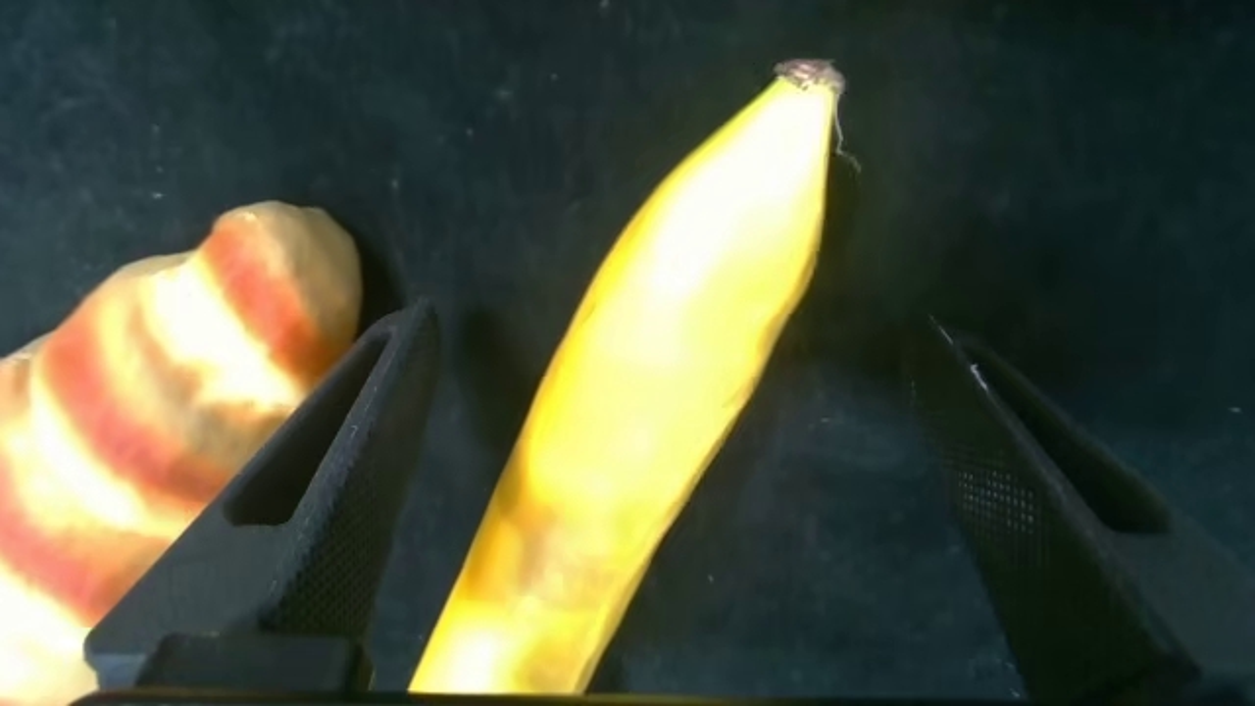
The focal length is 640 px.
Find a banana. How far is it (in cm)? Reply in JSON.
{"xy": [648, 410], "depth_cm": 10.1}
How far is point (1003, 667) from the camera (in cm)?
16.1
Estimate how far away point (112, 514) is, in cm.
10.8
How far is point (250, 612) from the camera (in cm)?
6.7
